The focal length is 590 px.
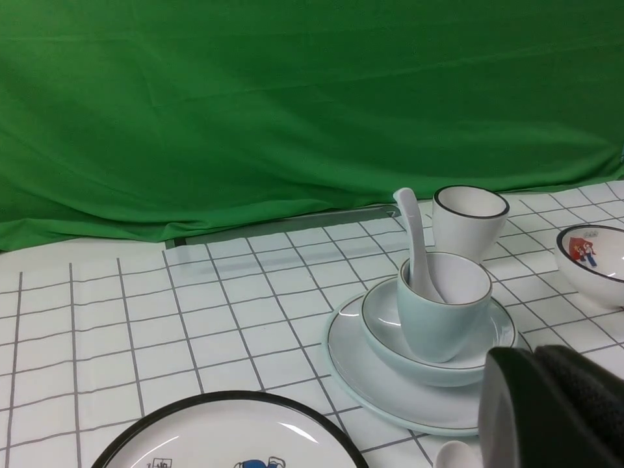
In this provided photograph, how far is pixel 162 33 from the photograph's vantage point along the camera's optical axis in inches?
23.84

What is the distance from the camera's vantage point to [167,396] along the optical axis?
0.465 meters

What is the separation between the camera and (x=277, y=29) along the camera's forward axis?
0.639 meters

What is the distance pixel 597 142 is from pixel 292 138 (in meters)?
0.457

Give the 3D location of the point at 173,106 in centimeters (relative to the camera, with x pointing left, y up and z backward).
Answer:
(15.1, 13.9, -64.0)

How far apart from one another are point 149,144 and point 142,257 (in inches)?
4.96

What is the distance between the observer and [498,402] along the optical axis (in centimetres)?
10.6

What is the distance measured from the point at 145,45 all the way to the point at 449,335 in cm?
41.7

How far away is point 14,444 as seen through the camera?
1.374ft

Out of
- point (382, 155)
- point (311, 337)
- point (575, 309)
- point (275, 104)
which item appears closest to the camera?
point (311, 337)

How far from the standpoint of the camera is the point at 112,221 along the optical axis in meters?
0.670

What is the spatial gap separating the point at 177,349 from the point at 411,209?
0.236m

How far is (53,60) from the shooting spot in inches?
23.02

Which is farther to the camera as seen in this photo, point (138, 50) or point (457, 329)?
point (138, 50)

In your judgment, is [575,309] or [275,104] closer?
[575,309]

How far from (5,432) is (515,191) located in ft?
2.234

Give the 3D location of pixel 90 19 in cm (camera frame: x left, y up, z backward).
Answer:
(21.8, 21.1, -58.0)

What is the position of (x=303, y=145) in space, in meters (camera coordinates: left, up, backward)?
(0.011, 0.106, -0.709)

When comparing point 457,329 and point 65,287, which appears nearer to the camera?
point 457,329

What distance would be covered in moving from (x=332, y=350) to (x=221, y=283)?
0.160 meters

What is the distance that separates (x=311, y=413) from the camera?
42.8 cm

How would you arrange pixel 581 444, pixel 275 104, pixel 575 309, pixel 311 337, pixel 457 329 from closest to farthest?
pixel 581 444 → pixel 457 329 → pixel 311 337 → pixel 575 309 → pixel 275 104

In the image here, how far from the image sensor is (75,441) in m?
0.424
